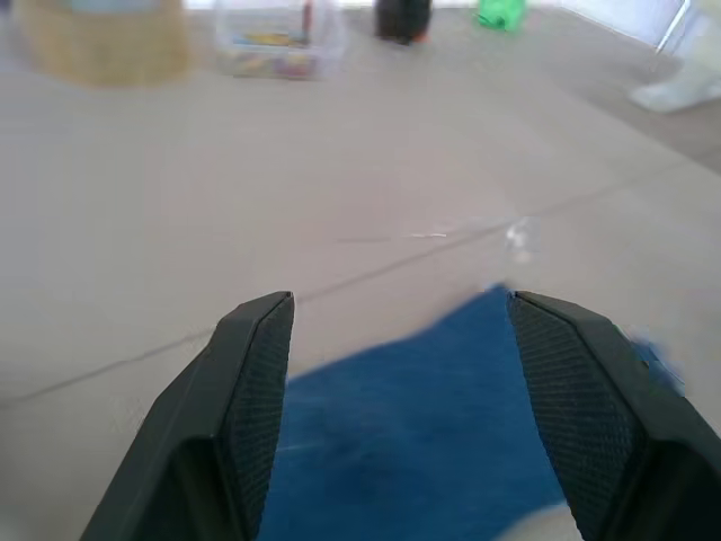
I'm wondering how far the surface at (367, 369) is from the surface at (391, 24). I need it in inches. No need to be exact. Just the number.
16

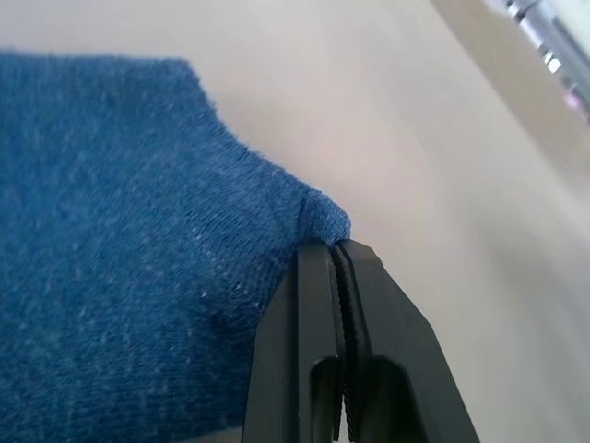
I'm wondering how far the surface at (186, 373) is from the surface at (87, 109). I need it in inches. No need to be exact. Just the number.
3

